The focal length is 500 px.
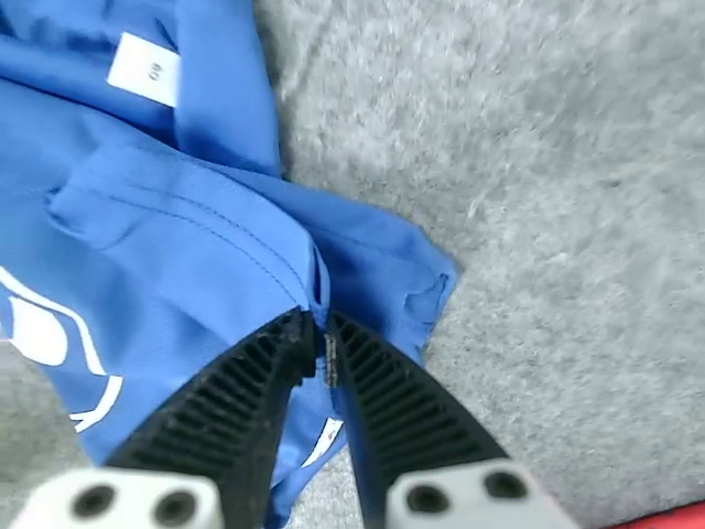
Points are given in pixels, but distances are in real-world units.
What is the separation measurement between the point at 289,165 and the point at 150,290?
64 millimetres

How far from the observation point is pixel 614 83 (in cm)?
15.4

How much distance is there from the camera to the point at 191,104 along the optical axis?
151 mm

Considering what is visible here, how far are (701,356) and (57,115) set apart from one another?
0.253 metres

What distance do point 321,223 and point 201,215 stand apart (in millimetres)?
38

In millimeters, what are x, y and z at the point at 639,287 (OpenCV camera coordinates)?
(110, 11, 188)

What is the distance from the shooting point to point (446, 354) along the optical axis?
0.208 meters

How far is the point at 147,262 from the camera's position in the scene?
168 millimetres

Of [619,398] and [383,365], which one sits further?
[619,398]

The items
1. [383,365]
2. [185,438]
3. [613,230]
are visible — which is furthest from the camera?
[613,230]

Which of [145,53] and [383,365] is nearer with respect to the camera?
[383,365]

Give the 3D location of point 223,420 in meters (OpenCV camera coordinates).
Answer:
(-0.023, 0.030, 0.092)

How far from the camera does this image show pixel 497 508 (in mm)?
72

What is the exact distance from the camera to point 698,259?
18.2 cm

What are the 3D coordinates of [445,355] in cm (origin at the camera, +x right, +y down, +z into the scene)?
(4.1, 4.1, 20.9)

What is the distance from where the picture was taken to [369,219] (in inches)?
6.65

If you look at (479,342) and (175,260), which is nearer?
(175,260)

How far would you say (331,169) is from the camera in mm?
171

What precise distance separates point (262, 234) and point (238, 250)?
0.035ft

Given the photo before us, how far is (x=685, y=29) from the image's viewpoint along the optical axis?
146mm

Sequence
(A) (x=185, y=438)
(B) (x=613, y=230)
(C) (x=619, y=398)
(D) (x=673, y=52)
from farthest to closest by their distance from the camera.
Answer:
(C) (x=619, y=398)
(B) (x=613, y=230)
(D) (x=673, y=52)
(A) (x=185, y=438)

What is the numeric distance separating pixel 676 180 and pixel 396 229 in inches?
3.73

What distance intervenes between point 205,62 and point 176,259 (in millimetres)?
63
